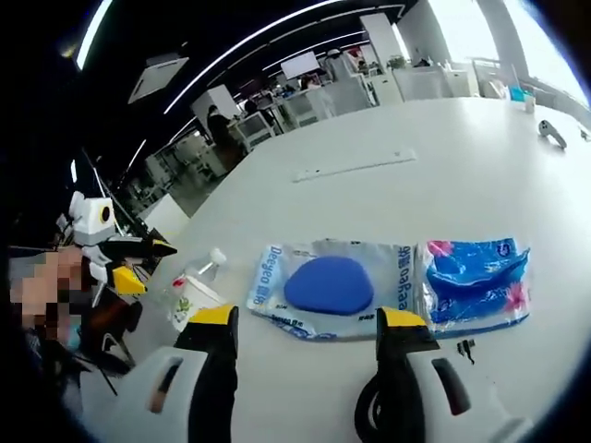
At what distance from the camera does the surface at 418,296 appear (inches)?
6.0 inches.
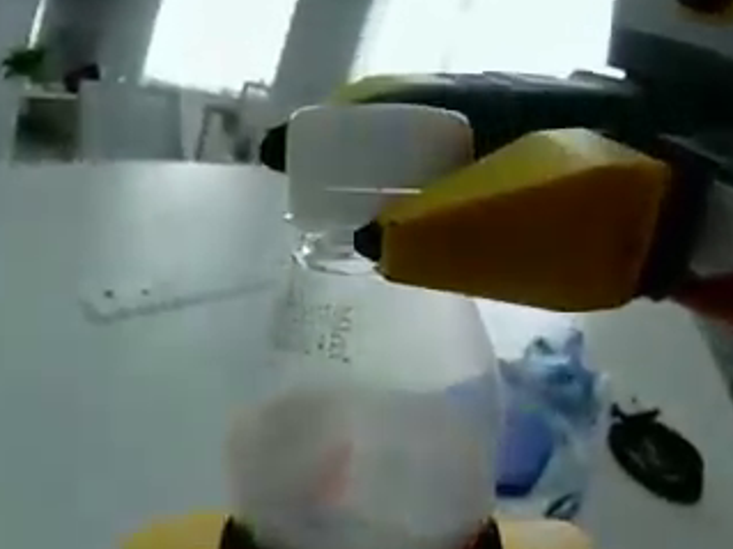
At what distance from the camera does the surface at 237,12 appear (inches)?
128.5 inches.
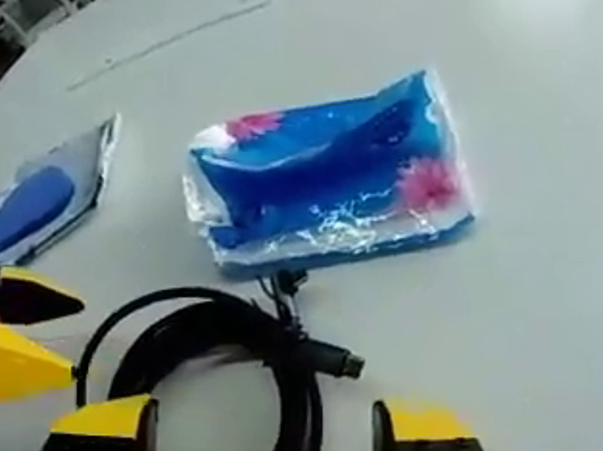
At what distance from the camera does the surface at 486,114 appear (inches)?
8.4 inches.
